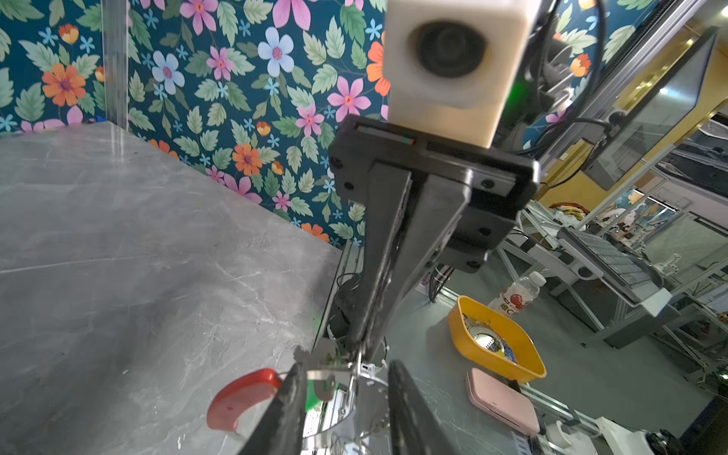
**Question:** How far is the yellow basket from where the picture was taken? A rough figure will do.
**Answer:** Approximately 61cm.

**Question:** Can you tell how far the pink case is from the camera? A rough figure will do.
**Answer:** Its depth is about 55cm.

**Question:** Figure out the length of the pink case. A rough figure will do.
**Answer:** Approximately 17cm.

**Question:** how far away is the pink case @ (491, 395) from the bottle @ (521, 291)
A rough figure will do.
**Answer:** It comes to 32cm.

